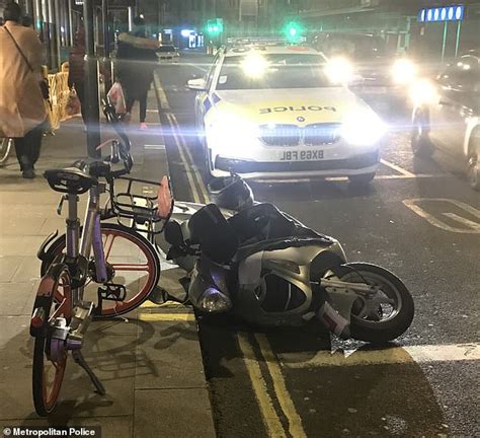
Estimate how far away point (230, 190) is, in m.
4.986
